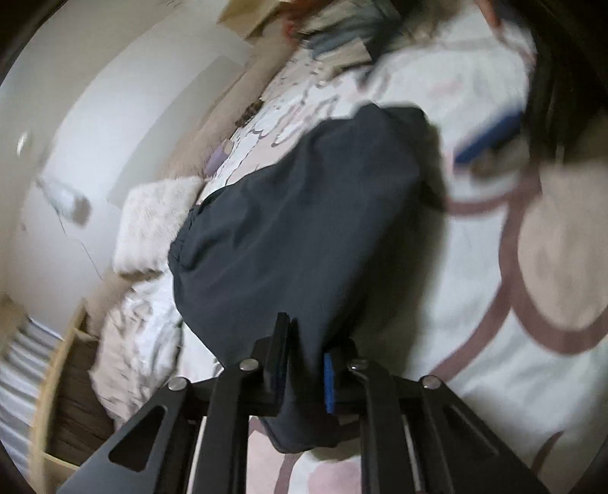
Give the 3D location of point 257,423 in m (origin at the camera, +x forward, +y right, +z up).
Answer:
(0.167, -0.040, -0.150)

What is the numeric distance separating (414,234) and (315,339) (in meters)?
0.10

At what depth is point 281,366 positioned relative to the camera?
0.08m

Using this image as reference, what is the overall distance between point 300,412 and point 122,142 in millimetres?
1347

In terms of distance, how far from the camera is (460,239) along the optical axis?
118 millimetres

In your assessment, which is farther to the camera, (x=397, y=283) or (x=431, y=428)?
(x=397, y=283)

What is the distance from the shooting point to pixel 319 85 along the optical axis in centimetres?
44.0

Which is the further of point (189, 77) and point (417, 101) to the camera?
point (189, 77)

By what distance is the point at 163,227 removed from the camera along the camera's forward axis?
665mm

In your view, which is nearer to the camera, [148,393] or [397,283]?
[397,283]

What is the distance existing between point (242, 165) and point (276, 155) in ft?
0.57

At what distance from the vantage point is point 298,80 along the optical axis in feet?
1.97

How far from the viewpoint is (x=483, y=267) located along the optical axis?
0.10 m

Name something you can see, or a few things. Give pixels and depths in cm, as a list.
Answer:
- patterned bedspread (494, 266): 9.6 cm

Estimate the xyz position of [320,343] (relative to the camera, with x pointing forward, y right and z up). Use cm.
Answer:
(10.1, 0.9, -4.0)

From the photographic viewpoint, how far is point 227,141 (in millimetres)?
781

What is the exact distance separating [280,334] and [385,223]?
80 millimetres

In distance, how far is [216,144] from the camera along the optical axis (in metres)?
0.86
